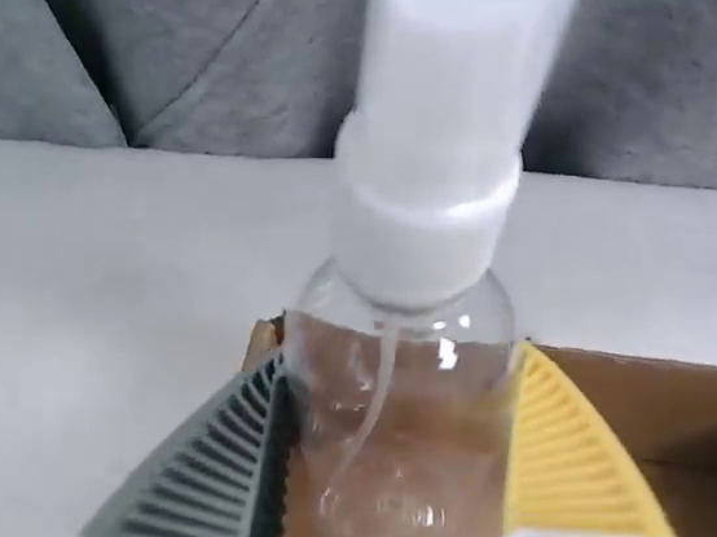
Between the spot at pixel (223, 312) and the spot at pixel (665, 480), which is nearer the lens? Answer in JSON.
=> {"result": "spot at pixel (665, 480)"}
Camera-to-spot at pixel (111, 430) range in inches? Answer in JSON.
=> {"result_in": 7.4}
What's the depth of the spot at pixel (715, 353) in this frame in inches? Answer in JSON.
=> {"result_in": 8.8}
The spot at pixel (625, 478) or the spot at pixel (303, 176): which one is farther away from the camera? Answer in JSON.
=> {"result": "spot at pixel (303, 176)"}
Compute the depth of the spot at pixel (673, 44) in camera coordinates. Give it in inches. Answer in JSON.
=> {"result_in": 7.8}
